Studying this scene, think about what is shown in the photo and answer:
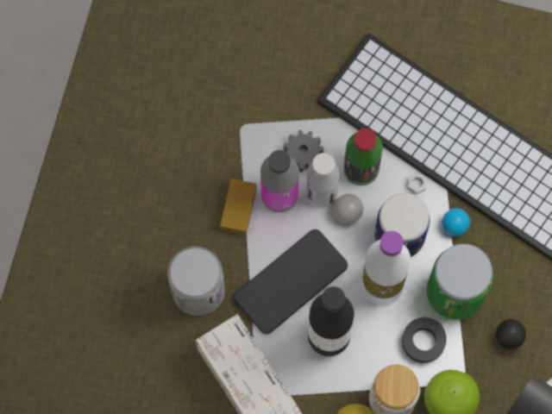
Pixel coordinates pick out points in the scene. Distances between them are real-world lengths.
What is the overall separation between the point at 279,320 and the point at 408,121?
13.64 inches

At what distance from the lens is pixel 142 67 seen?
2.56 metres

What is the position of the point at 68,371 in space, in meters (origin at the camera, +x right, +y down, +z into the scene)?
(-0.290, 0.229, 2.429)

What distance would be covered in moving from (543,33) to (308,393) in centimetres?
64.2

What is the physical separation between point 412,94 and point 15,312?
650 millimetres

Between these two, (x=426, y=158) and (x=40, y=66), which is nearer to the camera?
(x=426, y=158)

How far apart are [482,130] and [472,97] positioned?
0.06 meters

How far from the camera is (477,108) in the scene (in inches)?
99.23

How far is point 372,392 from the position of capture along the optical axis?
2.33 meters

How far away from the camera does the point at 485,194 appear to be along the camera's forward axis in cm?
248.1

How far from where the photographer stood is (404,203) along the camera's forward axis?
238.8 centimetres

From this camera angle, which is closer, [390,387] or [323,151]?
[390,387]

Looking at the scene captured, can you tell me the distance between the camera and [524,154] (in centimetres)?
249.7

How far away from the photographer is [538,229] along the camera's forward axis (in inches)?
97.19

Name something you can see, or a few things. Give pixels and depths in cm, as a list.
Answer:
- bottle (279, 182): 236.9 cm
- ball (348, 208): 244.7 cm

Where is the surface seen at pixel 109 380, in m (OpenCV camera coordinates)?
(-0.231, 0.242, 2.425)

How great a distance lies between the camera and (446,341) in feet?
7.93

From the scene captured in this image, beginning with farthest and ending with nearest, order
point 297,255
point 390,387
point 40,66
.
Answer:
1. point 40,66
2. point 297,255
3. point 390,387
